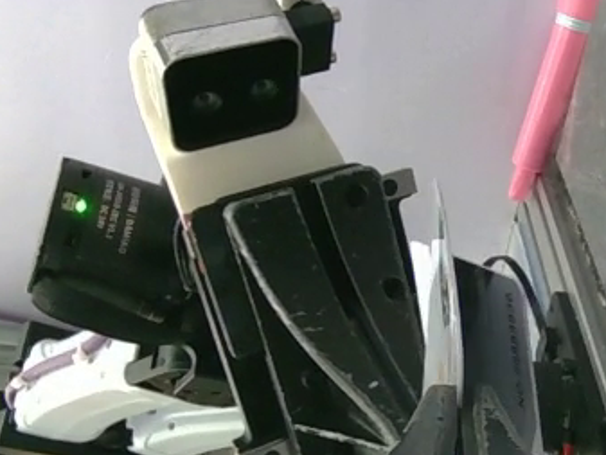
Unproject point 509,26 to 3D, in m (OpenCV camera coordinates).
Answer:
(0.186, -0.181, 0.694)

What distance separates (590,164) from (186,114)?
392 millimetres

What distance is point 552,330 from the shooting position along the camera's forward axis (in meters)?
0.557

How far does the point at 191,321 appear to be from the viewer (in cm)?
35.2

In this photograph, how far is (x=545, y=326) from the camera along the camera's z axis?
56.7 cm

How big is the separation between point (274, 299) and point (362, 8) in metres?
0.511

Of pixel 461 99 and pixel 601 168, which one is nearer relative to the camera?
pixel 601 168

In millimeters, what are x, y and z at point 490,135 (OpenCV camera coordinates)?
(182, -90, 750)

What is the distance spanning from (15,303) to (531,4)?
62.3 cm

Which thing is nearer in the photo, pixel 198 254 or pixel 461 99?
pixel 198 254

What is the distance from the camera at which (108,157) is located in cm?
80.6

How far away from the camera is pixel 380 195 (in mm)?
255

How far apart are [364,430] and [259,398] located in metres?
0.047

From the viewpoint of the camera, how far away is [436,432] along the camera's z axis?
0.108 m

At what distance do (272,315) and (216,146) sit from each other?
0.059 m

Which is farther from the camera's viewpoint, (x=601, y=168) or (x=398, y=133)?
(x=398, y=133)

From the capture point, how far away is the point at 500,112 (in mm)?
736

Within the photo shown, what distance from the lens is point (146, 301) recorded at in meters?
0.333

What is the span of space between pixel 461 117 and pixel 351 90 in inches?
4.17

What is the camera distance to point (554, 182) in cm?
68.4

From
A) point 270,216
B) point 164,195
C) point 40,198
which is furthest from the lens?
point 40,198

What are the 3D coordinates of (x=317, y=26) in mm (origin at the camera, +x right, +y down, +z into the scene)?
(6, -62, 252)

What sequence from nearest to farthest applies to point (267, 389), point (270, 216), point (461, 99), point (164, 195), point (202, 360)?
point (270, 216), point (267, 389), point (164, 195), point (202, 360), point (461, 99)
